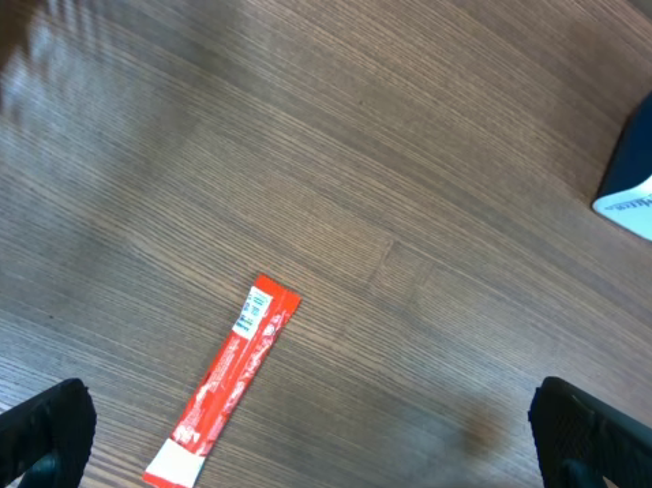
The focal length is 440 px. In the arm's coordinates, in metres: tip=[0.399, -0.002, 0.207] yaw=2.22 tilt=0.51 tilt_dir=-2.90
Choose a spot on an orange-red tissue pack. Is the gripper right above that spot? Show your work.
Orange-red tissue pack: at (273, 301)
Where the gripper would land: (245, 297)
Offset right in the image ≈ 0.020 m
Offset up in the image ≈ -0.004 m
Image right, in the arm's axes = (cos(yaw), sin(yaw)) = (cos(2.22), sin(2.22)) = (-0.605, 0.797)
Image up, in the arm's axes = (-sin(yaw), cos(yaw)) = (-0.797, -0.605)
Move = offset right · image right + offset up · image up = 0.020 · (-0.605, 0.797) + (-0.004) · (-0.797, -0.605) = (-0.009, 0.018) m
Target = tip + move = (0.399, -0.002) + (-0.009, 0.018) = (0.390, 0.016) m
Distance to move = √((-0.009)² + 0.018²) = 0.02012 m
Lined up (within 0.02 m)? 0.02012 ≥ 0.02, so no
